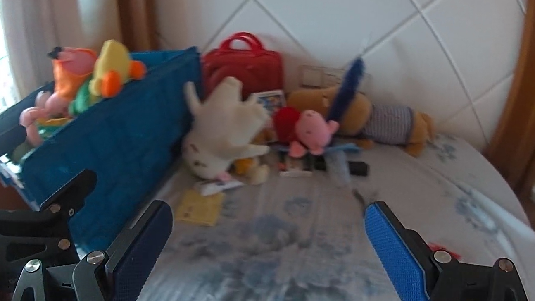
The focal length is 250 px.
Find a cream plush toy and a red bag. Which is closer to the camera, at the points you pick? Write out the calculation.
Cream plush toy: pixel (227, 123), depth ~ 57.8 cm
Red bag: pixel (257, 67), depth ~ 82.6 cm
Depths: 57.8 < 82.6
Closer to the camera: cream plush toy
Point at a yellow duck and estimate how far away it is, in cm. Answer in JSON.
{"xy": [114, 69], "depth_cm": 40.3}
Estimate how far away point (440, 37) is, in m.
0.711
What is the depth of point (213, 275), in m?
0.429
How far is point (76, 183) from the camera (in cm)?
12.8
